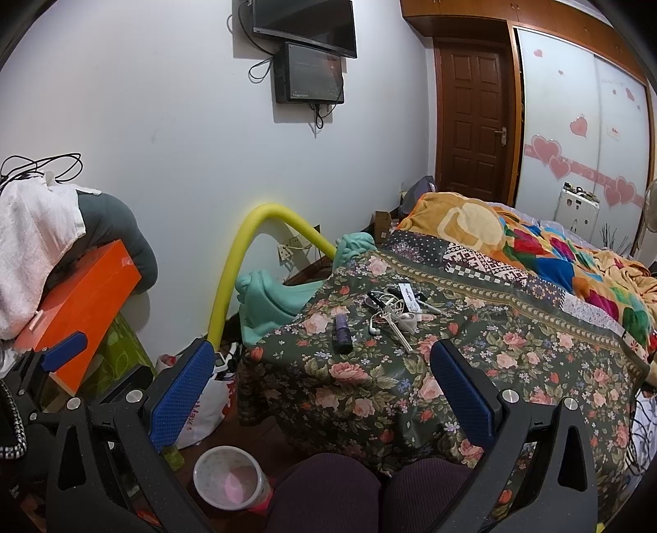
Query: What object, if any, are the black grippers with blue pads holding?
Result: Nothing
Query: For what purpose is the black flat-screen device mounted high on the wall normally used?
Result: Watching video programmes
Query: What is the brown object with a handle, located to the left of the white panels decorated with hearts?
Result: A wooden door
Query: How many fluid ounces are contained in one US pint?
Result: One US pint contains 16 US fluid ounces.
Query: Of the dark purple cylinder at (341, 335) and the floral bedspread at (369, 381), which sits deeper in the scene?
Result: dark purple cylinder
